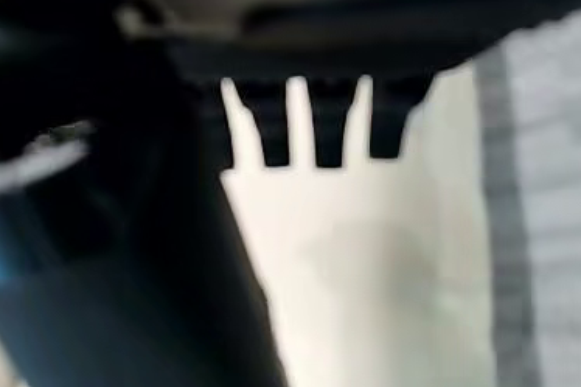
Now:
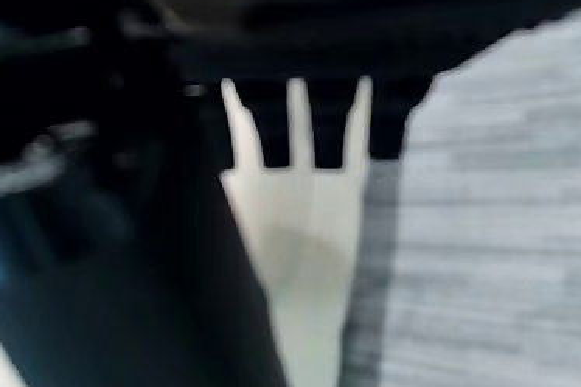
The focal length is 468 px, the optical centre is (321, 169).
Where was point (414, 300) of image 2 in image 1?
[562, 290]
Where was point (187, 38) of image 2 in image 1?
on the gripper
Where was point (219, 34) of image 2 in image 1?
on the gripper
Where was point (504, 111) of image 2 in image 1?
out of view
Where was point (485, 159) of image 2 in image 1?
out of view
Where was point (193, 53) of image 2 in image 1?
on the gripper
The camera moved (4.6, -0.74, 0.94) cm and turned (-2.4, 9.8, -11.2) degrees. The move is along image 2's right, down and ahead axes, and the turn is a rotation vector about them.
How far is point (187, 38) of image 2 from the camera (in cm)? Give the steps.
Same point in image 1: it moves with the camera, so can't triangulate
Depth by eye ~ 6.5 cm
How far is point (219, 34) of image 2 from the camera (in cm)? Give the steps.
Same point in image 1: it moves with the camera, so can't triangulate
Depth by eye ~ 6.3 cm
